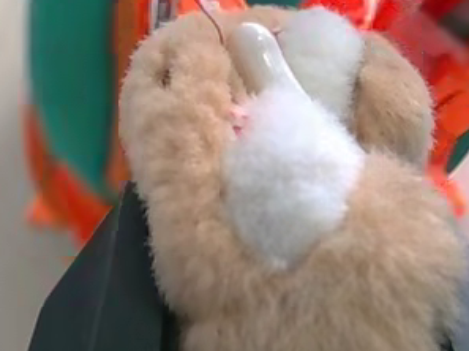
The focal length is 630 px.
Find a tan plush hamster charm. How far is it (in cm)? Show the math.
Location: (308, 256)
Opposite edges: (158, 281), (459, 239)
Size in pixels = sqrt((459 - 158)**2 + (281 - 239)**2) = 304 px
Real size ~ 3.1 cm
Distance from the camera = focal length * real size / size in pixels = 630 * 3.1 / 304 = 6.4 cm
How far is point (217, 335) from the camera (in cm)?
5.8
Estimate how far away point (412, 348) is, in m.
0.06
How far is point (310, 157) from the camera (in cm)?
6.4
